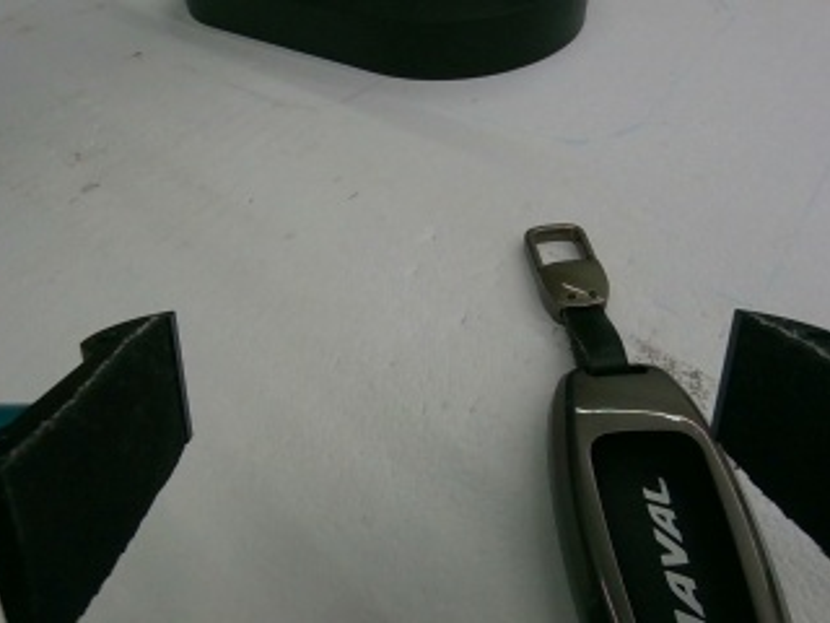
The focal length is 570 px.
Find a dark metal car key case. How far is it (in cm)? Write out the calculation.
Location: (662, 546)
Opposite edges: (551, 462), (698, 412)
Apparent size = sqrt((698 - 551)^2 + (462 - 412)^2) = 155 px
Actual size ≈ 3.6 cm
Distance from the camera = focal length * actual size / apparent size = 570 * 3.6 / 155 = 13.2 cm
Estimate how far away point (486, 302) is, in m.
0.188
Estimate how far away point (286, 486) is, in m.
0.152
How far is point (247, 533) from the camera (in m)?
0.145
